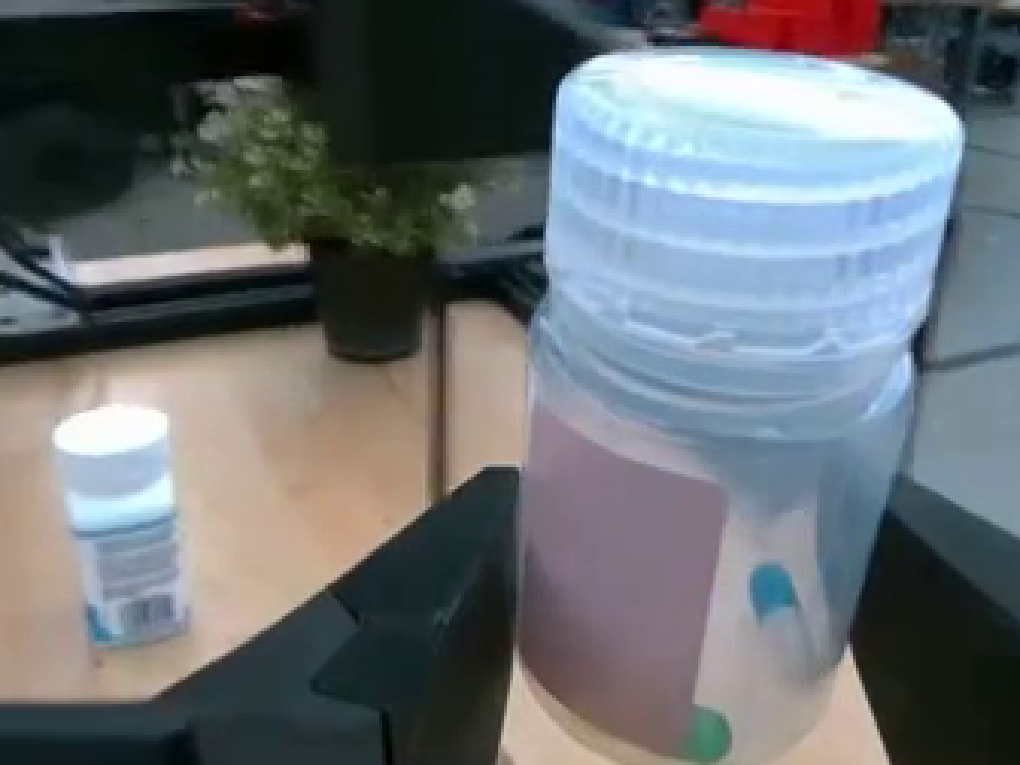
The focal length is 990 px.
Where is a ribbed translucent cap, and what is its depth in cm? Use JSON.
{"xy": [751, 162], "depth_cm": 6.8}
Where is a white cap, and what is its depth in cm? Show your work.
Location: (110, 438)
Endpoints: (56, 450), (168, 450)
Apparent size = 168 - 56 = 112 px
Actual size ~ 3.9 cm
Depth = focal length * actual size / apparent size = 990 * 3.9 / 112 = 34.5 cm
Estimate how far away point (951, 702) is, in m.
0.078
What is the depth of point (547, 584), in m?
0.090
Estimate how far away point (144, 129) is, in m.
0.154
